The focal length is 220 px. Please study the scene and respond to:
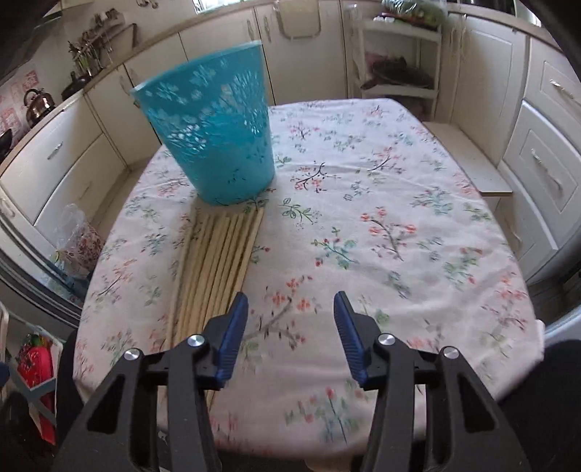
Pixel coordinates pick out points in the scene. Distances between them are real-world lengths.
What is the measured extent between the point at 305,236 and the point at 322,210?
0.116ft

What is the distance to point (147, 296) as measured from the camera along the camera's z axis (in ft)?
0.606

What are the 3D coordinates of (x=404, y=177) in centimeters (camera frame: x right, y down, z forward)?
(13.1, -7.5, 22.5)

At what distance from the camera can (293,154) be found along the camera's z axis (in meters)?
0.278

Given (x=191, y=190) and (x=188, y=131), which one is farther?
(x=191, y=190)

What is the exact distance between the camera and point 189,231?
0.226 m

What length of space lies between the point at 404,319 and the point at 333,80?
3.572 ft

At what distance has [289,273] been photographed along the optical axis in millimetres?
180

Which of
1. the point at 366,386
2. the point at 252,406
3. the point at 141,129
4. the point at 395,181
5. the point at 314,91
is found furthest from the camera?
the point at 141,129

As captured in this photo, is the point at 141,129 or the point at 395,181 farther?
the point at 141,129

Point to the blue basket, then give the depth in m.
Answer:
(214, 134), 0.164 m

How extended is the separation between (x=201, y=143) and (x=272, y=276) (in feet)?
0.423

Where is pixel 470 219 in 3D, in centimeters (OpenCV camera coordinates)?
(18.5, -2.5, 17.4)

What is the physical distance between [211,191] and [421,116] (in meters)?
1.036

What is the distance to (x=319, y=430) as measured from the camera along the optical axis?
10.5 cm

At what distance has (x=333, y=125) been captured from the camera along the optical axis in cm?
31.2

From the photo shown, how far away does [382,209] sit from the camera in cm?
20.4

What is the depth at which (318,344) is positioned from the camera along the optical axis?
0.143m
